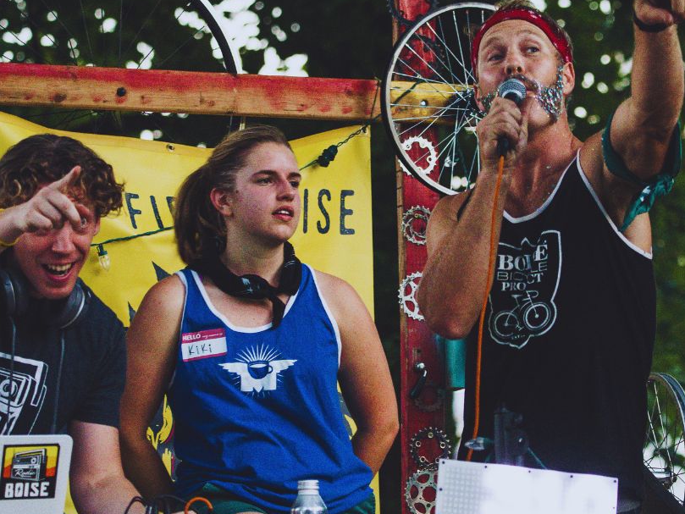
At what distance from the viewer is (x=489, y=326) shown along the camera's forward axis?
6841mm

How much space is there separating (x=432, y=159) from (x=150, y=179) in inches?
45.7

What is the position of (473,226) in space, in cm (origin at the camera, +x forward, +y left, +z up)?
(645, -35, 8)

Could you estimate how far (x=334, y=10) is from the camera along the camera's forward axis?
1650 cm

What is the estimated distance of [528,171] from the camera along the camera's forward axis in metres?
7.10

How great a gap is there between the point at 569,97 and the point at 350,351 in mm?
1288

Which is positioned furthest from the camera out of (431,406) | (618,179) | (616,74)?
(616,74)

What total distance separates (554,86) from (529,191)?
401mm

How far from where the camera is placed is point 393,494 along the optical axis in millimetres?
14704

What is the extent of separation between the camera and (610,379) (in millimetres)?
6529

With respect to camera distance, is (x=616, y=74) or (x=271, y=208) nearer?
(x=271, y=208)

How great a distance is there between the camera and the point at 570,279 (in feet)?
21.9

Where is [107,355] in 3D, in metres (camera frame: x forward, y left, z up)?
(8.14, 0.78, -0.33)

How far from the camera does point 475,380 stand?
21.2 feet

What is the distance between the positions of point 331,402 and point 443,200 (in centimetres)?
81

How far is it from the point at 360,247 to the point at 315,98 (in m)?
0.65

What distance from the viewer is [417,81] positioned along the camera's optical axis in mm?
10130

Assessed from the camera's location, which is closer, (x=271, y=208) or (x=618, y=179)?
(x=618, y=179)

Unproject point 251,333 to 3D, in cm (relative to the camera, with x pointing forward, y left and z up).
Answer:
(792, 30, -25)

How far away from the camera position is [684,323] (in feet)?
56.6

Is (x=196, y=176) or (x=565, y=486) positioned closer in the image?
(x=565, y=486)

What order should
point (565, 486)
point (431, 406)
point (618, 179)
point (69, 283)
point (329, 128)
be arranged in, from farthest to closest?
point (329, 128) → point (431, 406) → point (69, 283) → point (618, 179) → point (565, 486)

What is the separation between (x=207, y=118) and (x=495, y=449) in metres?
9.31
